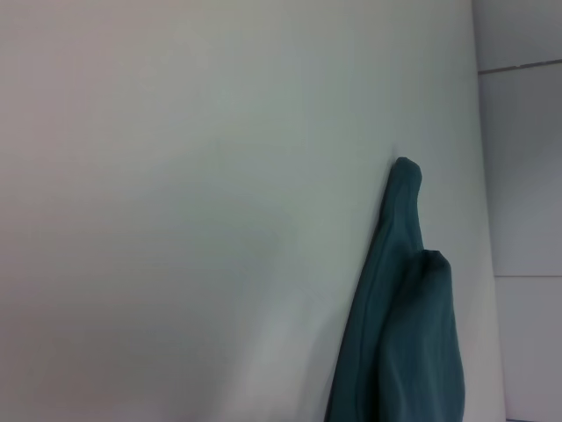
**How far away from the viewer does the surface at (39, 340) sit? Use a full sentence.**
The camera depth at the surface at (39, 340) is 0.093 m.

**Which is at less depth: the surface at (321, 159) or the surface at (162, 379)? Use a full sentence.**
When the surface at (321, 159) and the surface at (162, 379) are compared by distance to the camera, the closer is the surface at (162, 379).

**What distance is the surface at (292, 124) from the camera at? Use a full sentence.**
From where the picture was taken, the surface at (292, 124) is about 0.197 m away.

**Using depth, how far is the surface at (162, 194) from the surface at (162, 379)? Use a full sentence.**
The direct distance between the surface at (162, 194) and the surface at (162, 379) works out to 0.042 m.

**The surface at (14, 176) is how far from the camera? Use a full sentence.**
The distance from the camera to the surface at (14, 176) comes out to 0.090 m.

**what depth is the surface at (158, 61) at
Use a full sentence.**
The surface at (158, 61) is at a depth of 0.126 m.

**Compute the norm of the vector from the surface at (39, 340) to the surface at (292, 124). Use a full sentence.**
The segment joining the surface at (39, 340) and the surface at (292, 124) has a length of 0.126 m.

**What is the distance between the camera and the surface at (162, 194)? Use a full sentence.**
The surface at (162, 194) sits 0.126 m from the camera.

